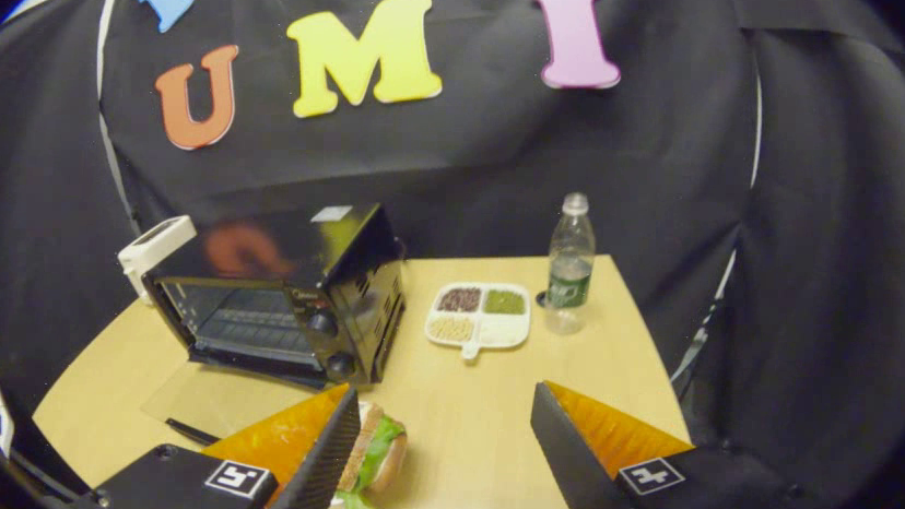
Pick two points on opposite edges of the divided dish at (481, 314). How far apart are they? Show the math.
Actual size ≈ 16.4 cm
Edge pixels: (426, 319), (530, 323)
Size in pixels = √((530 - 426)² + (323 - 319)²) = 104 px
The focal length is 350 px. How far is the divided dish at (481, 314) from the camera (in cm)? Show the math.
Depth = focal length · actual size / size in pixels = 350 · 16.4 / 104 = 55.2 cm
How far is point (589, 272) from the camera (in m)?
0.456
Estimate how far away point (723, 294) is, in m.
0.715
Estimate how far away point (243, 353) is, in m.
0.481
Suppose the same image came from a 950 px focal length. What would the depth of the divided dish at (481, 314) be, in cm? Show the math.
Depth = focal length · actual size / size in pixels = 950 · 16.4 / 104 = 149.8 cm
